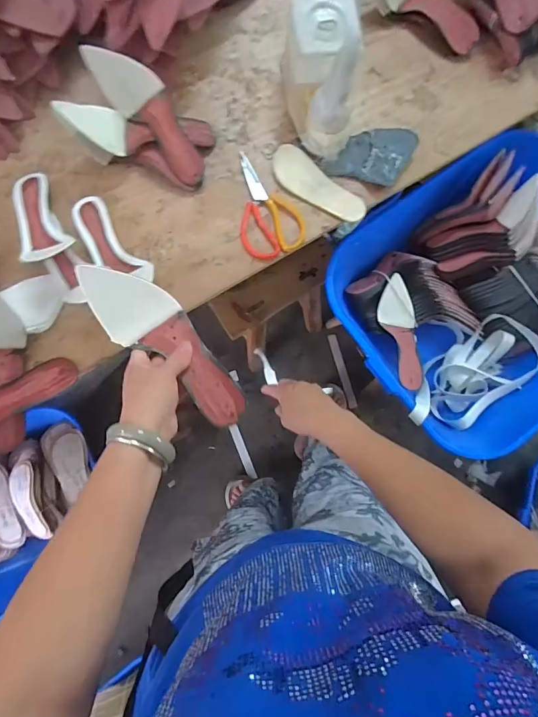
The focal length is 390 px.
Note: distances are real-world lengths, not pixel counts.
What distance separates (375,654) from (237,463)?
1169 millimetres

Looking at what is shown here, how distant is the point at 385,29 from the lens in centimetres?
73.8

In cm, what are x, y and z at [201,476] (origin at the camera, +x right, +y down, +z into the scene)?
(-23.3, 40.7, 134.8)

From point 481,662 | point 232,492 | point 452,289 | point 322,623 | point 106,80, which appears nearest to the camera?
point 481,662

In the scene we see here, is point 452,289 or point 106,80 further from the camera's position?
point 452,289

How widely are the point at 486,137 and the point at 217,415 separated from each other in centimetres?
73.0

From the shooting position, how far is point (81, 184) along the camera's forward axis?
696 millimetres

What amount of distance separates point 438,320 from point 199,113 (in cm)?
65.4

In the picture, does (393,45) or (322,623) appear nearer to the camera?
(322,623)

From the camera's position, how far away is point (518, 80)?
0.731 m

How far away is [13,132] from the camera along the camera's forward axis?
2.238ft

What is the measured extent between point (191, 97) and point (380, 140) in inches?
13.59

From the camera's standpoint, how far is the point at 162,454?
0.390 metres

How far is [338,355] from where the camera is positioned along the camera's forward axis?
1.377 meters

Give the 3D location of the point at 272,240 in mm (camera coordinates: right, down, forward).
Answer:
(5, -201, 671)

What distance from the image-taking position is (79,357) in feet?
2.135

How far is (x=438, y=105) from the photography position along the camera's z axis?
73.1 centimetres

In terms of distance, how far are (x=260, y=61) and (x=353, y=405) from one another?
1.014m

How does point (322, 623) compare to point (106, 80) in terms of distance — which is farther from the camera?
point (106, 80)

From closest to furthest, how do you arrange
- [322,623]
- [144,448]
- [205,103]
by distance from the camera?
[322,623] → [144,448] → [205,103]

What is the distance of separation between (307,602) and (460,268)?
31.78 inches

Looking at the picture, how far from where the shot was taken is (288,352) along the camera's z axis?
139.2 cm

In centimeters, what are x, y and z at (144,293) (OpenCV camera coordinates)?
(-14.5, -7.6, 45.8)
